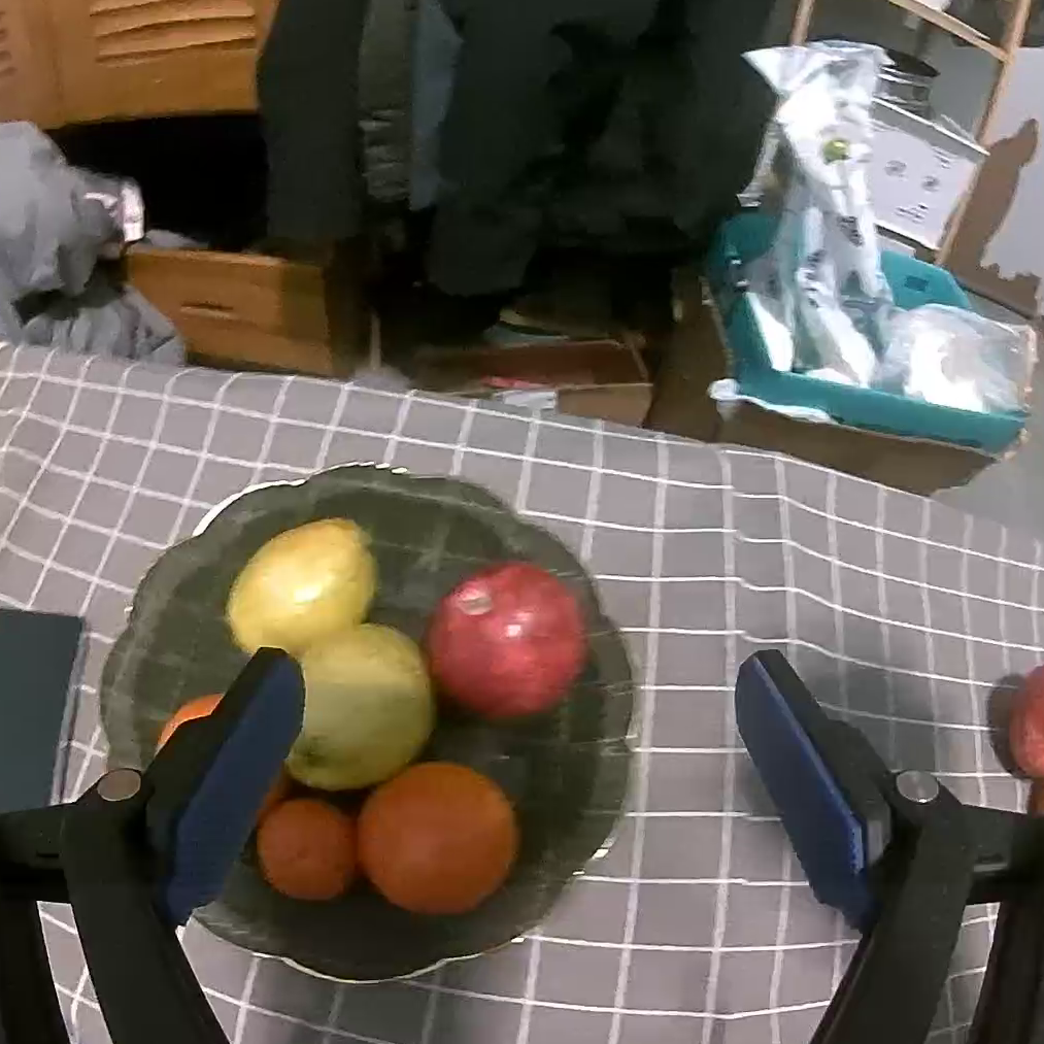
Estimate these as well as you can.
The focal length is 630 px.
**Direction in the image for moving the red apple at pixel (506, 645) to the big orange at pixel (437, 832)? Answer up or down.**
Down.

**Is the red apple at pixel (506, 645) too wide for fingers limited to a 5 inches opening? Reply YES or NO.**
NO.

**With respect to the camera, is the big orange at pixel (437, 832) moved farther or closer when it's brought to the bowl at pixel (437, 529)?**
Farther.

